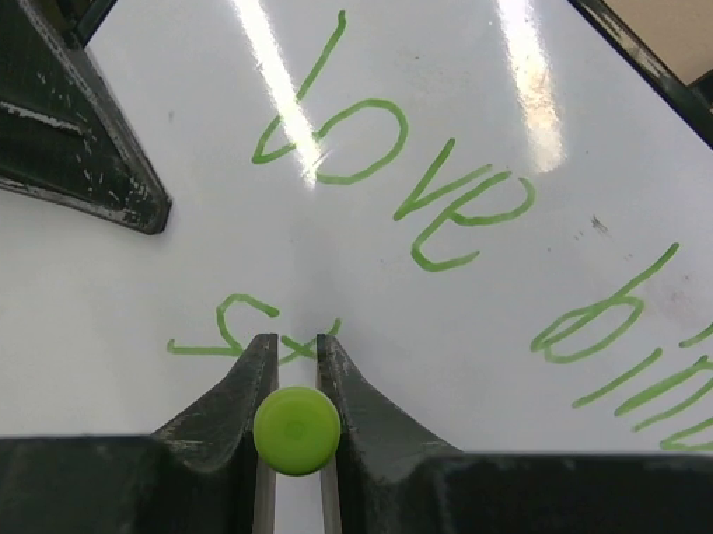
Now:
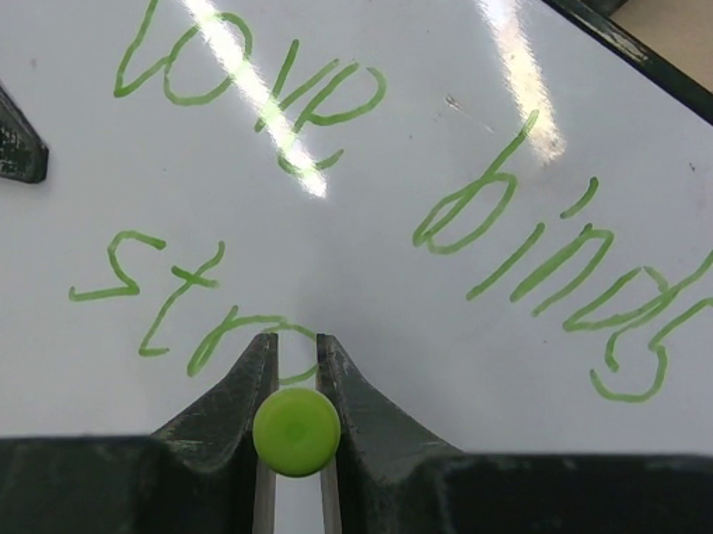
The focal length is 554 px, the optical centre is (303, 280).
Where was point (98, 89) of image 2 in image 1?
[236, 153]
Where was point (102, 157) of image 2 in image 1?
[228, 219]
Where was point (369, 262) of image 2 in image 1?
[486, 360]
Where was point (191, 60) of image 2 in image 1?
[340, 141]
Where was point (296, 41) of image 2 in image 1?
[452, 140]
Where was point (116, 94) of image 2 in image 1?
[254, 161]
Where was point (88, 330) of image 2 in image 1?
[184, 384]
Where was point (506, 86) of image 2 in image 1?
[653, 217]
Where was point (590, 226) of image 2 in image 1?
[709, 357]
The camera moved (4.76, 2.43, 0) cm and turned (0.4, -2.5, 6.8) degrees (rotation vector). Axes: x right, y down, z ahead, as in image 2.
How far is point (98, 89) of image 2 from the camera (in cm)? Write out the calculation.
Match in image 1: (236, 153)
Lens distortion: small
With the camera's turn undone = (236, 153) rotated by (-0.4, 2.5, -6.8) degrees = (246, 165)
Disparity in x = 246 − 98 = 148 px
Pixels from centre = 246 − 303 = -57 px
Depth = (focal length × move right − pixels from centre × move ahead) / disparity = (554 × 4.76 − (-57) × 0) / 148 = (2637.04 − 0) / 148 = 2637.04 / 148 = 17.8 cm
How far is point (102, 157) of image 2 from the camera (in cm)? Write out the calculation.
Match in image 1: (228, 219)
Lens distortion: small
With the camera's turn undone = (228, 219) rotated by (-0.4, 2.5, -6.8) degrees = (246, 231)
Disparity in x = 246 − 102 = 144 px
Pixels from centre = 246 − 303 = -57 px
Depth = (focal length × move right − pixels from centre × move ahead) / disparity = (554 × 4.76 − (-57) × 0) / 144 = (2637.04 − 0) / 144 = 2637.04 / 144 = 18.3 cm
